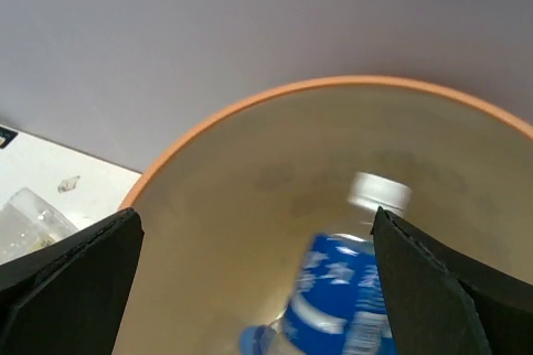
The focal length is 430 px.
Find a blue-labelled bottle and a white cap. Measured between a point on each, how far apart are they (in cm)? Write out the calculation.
Blue-labelled bottle: pixel (324, 344), depth ≈ 25.2 cm
White cap: pixel (376, 197), depth ≈ 27.4 cm
Difference in the image plane ≈ 9.2 cm
Depth difference = 27.4 - 25.2 = 2.2 cm
Distance = √(difference in the image plane² + depth difference²) = √(9.2² + 2.2²) = 9.5 cm
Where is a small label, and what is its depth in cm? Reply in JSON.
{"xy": [334, 319], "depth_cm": 25.6}
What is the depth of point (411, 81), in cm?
24.0
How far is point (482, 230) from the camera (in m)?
0.273
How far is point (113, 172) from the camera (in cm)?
58.4
